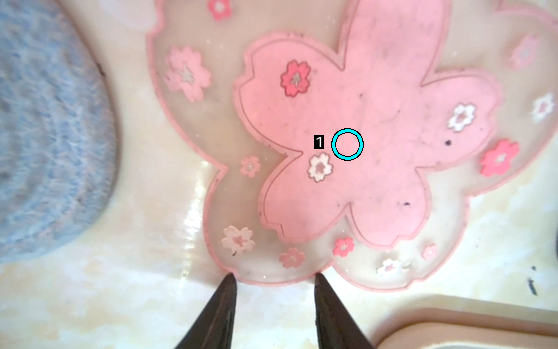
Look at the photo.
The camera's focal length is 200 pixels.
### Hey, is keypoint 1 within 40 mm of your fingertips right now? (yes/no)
no

